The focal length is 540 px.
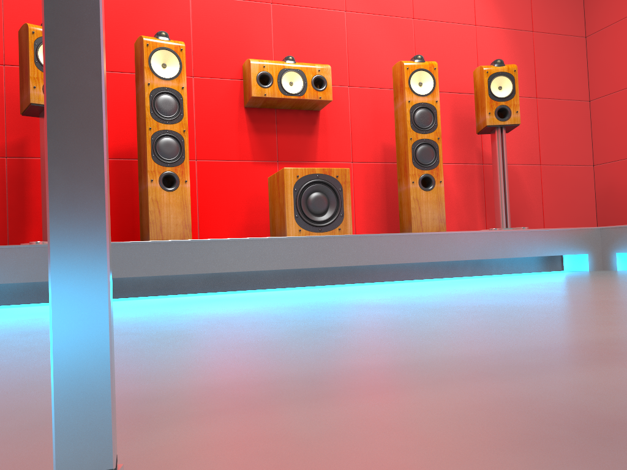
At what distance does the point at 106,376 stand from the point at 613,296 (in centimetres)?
172

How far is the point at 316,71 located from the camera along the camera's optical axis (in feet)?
10.6

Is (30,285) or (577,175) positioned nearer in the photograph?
(30,285)

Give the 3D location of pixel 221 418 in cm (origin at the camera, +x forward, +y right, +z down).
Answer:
(56, -9, 19)

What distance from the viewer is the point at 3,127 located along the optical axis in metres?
2.91

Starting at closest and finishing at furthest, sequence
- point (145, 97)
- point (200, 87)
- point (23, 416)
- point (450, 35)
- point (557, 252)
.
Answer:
point (23, 416)
point (145, 97)
point (557, 252)
point (200, 87)
point (450, 35)

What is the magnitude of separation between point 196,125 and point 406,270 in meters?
1.49

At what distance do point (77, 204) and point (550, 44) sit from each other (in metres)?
4.52

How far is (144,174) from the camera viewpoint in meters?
2.64

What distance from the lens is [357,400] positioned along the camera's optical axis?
2.01ft

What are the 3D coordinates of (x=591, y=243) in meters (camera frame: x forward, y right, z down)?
(3.12, 1.60, 0.05)

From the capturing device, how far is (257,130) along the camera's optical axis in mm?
3343

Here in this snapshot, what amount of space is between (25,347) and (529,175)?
3654 mm

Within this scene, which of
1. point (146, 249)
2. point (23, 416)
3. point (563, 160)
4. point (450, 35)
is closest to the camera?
point (23, 416)

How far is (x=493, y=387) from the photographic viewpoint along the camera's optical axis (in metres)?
0.64

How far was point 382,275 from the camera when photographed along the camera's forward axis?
2.92 metres

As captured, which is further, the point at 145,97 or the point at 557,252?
the point at 557,252

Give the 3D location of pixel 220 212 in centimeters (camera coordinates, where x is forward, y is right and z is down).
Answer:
(325, -56, -14)

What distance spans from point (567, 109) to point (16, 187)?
3782mm

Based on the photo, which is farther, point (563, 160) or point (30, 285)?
point (563, 160)

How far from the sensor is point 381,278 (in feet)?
9.56

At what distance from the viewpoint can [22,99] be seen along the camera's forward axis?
8.39 ft

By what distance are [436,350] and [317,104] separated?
2653 mm
